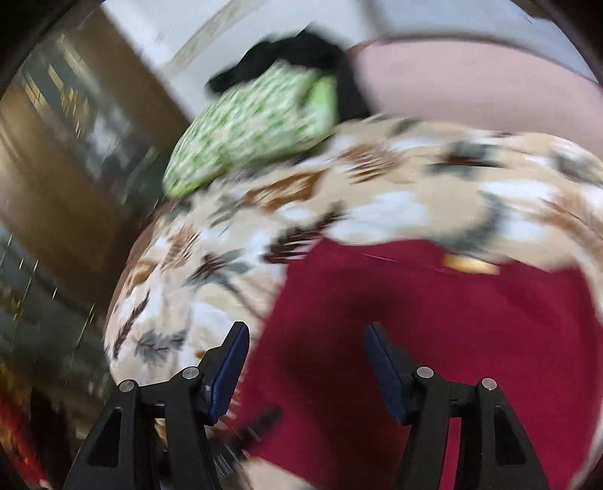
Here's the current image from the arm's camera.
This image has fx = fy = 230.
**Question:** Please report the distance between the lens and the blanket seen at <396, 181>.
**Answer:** ~31.3 cm

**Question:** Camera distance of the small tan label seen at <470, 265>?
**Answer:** ~19.5 cm

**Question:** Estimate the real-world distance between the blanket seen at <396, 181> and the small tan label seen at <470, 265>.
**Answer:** ~17.7 cm

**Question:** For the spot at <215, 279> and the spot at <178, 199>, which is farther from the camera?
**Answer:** the spot at <178, 199>

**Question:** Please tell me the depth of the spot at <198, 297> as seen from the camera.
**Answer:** ~34.1 cm

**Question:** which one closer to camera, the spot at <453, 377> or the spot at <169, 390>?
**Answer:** the spot at <169, 390>

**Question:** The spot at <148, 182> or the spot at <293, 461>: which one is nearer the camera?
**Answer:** the spot at <293, 461>

